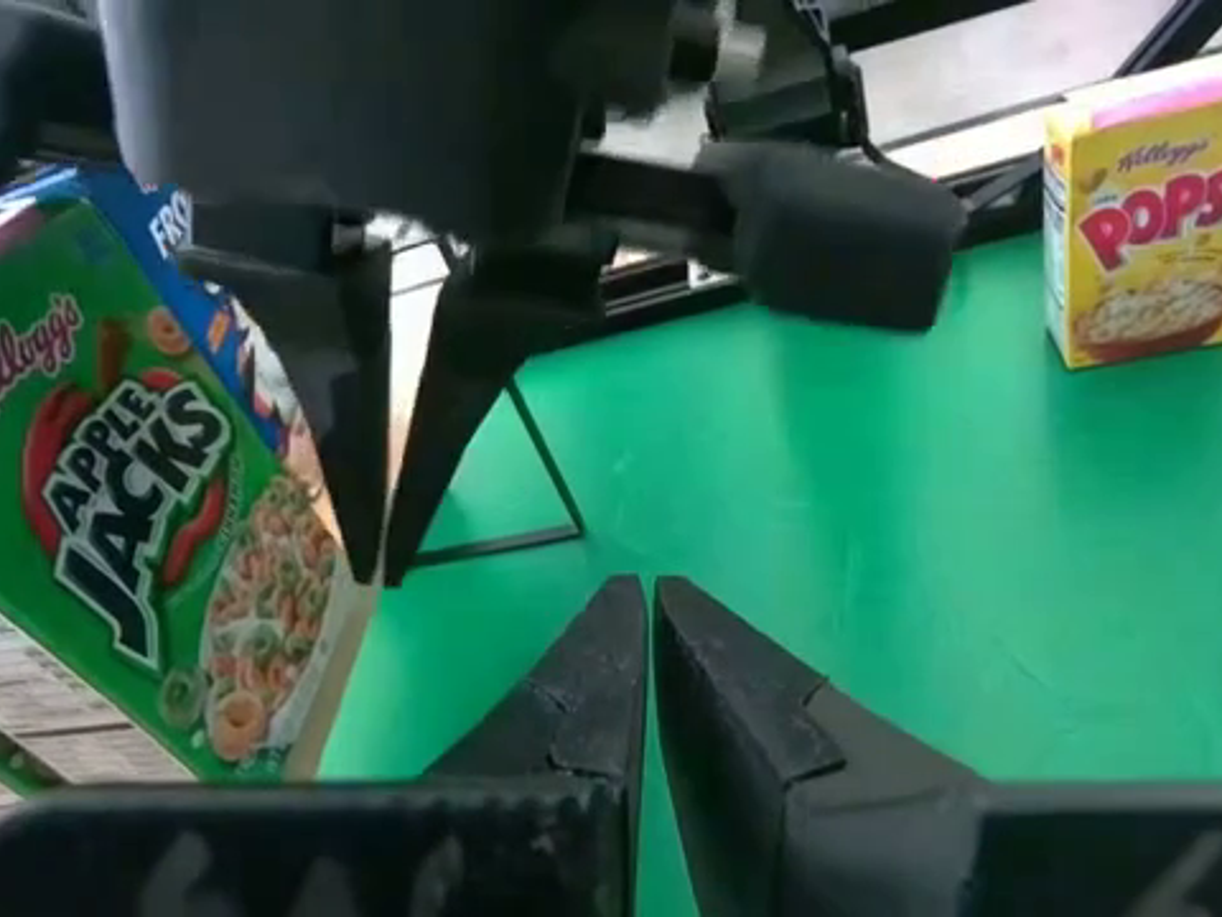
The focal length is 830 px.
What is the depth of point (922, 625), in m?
0.329
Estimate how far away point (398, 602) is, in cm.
45.2
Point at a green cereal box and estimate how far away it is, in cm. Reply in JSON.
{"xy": [19, 416], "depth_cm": 14.8}
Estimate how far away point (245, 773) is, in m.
0.181
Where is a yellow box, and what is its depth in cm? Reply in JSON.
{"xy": [1157, 143], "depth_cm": 33.4}
